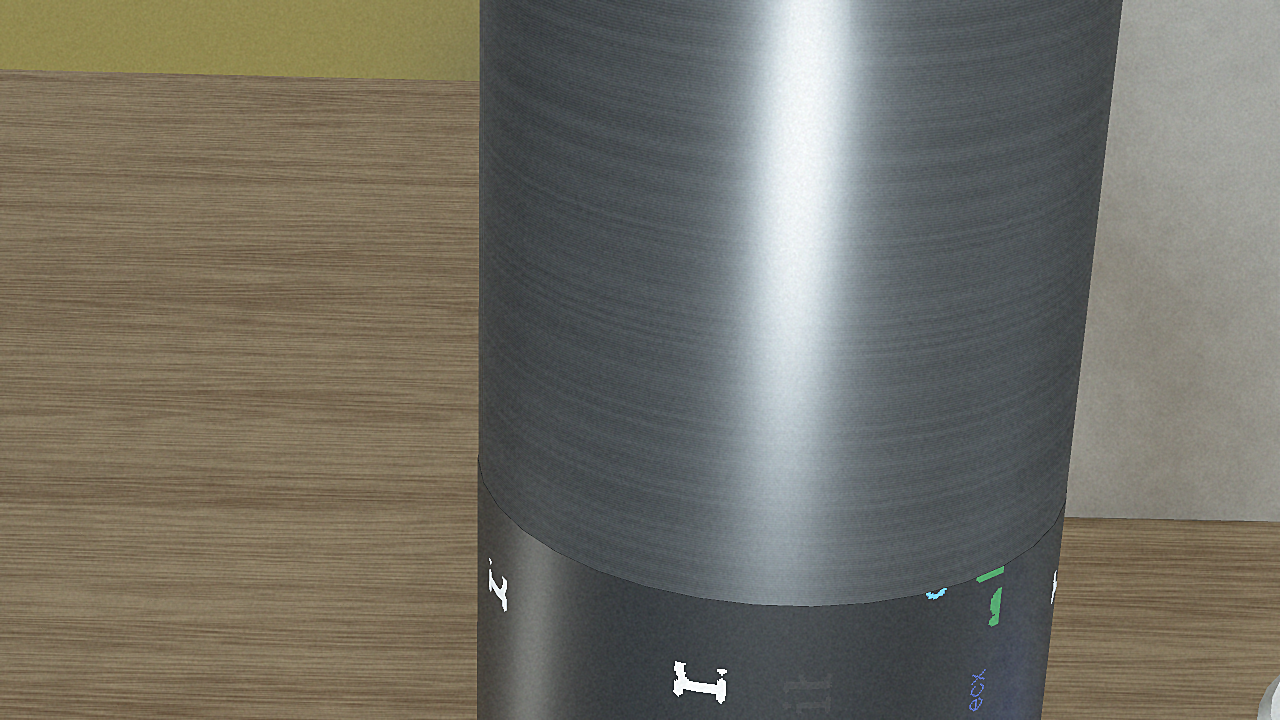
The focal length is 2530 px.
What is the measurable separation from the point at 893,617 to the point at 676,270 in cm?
5.9

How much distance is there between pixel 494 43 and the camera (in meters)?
0.336

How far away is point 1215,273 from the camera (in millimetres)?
3453

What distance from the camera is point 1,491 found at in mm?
3595

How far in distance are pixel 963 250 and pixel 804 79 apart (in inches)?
1.29

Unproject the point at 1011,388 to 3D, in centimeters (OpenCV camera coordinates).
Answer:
(5.0, 0.4, 33.8)

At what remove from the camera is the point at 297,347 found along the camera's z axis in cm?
406.1

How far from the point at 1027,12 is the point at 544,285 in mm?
73

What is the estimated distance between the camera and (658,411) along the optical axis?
33.1cm

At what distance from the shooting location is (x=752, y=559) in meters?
0.337

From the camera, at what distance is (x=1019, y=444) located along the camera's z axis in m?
0.344

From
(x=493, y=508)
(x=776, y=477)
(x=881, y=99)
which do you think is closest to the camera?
(x=881, y=99)

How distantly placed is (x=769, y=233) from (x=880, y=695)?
0.235 ft

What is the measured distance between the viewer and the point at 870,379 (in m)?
0.326

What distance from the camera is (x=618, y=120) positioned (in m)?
0.318

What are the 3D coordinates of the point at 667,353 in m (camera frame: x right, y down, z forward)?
(0.004, -0.001, 0.328)

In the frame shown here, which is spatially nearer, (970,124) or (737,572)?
(970,124)

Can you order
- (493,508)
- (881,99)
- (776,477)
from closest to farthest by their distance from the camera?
(881,99) → (776,477) → (493,508)

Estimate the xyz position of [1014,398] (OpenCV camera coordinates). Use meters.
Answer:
(0.050, 0.005, 0.339)

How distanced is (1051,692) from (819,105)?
9.727ft

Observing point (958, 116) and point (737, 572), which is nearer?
point (958, 116)

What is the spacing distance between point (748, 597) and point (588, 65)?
2.96 inches
